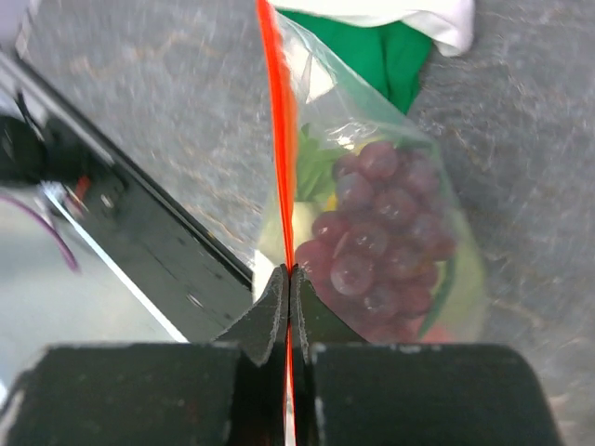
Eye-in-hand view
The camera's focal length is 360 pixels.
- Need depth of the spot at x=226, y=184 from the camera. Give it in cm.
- Roughly 44.7 cm from the viewpoint.
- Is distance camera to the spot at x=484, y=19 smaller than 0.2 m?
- no
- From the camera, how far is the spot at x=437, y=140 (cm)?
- Depth: 35.5 cm.
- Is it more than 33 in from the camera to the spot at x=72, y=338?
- no
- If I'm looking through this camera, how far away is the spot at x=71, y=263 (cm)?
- I'd estimate 55.4 cm.
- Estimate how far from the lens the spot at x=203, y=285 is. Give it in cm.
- Maybe 46.4 cm.
